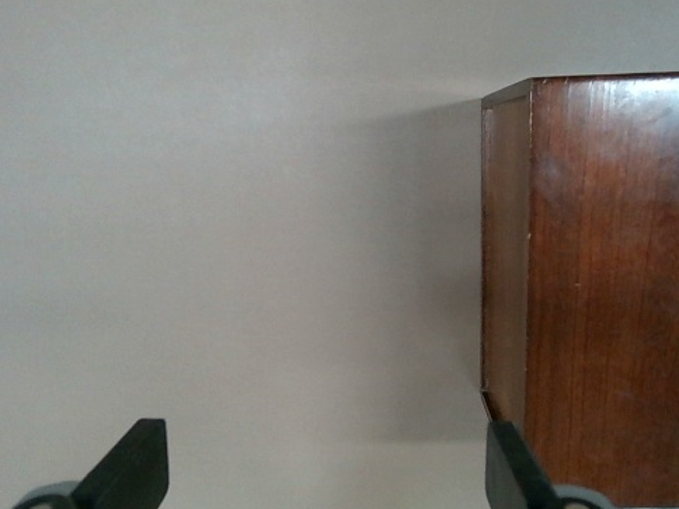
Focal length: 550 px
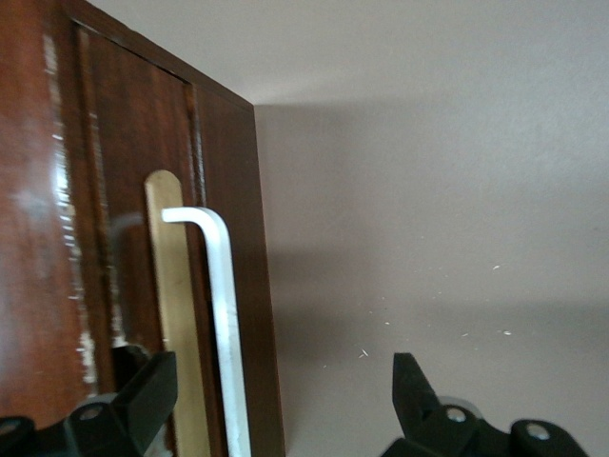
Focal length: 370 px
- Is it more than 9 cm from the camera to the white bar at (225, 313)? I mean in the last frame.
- yes
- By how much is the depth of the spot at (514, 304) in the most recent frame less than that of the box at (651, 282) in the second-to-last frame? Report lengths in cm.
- 9.5 cm
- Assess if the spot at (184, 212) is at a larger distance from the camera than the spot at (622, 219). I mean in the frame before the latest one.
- yes
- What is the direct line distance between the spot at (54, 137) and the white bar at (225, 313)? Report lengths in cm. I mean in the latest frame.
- 10.7 cm
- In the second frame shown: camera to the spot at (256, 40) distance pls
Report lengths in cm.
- 33.3 cm
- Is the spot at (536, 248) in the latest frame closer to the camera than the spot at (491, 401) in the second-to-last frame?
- yes
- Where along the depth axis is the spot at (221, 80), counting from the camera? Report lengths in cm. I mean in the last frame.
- 34.5 cm
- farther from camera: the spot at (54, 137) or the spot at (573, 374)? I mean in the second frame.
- the spot at (573, 374)
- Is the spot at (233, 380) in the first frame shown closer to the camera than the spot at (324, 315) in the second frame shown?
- no
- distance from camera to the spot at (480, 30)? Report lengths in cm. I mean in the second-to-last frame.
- 56.4 cm
